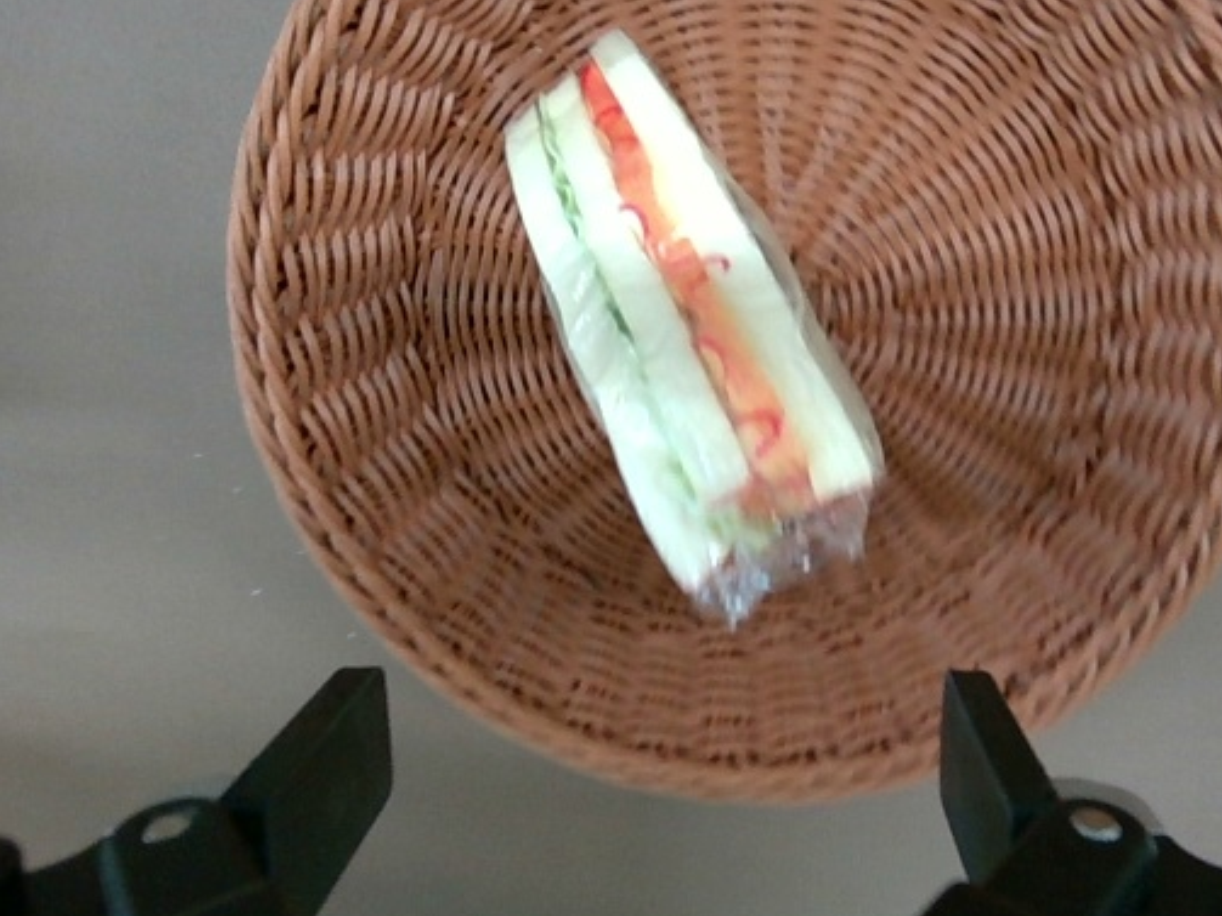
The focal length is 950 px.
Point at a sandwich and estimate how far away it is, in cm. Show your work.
Position in the image: (688, 360)
Endpoints: (577, 378), (790, 267)
Size in the image = √((790 − 577)² + (378 − 267)²) = 240 px
Real size ≈ 5.5 cm
Depth = focal length × real size / size in the image = 950 × 5.5 / 240 = 21.8 cm
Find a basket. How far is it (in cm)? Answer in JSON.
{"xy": [1053, 273], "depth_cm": 29.0}
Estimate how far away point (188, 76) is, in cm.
29.1
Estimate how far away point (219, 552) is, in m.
0.330
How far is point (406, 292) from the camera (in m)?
0.293
